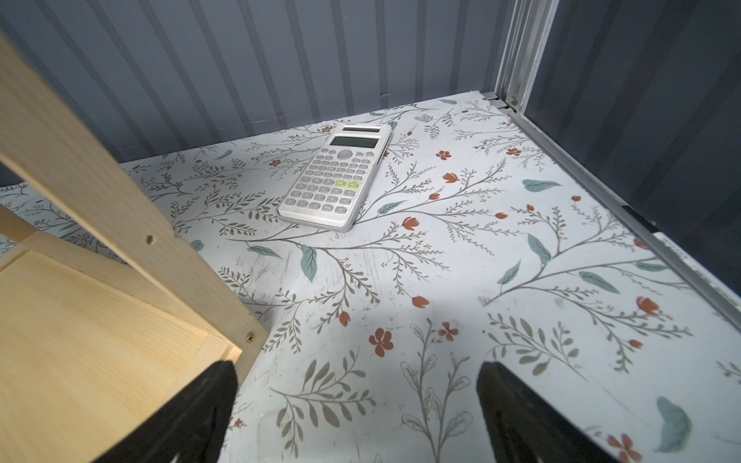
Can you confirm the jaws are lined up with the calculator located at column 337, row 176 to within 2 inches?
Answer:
yep
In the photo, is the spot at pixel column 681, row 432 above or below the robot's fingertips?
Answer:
The spot at pixel column 681, row 432 appears below the robot's fingertips in the photo.
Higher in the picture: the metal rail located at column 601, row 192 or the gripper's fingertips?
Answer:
The metal rail located at column 601, row 192 is higher in the picture.
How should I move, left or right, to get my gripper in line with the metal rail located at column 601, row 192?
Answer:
Hmm, right.
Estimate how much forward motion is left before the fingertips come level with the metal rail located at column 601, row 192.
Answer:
0.174 meters ahead.
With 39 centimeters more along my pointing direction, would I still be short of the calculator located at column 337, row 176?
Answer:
nope
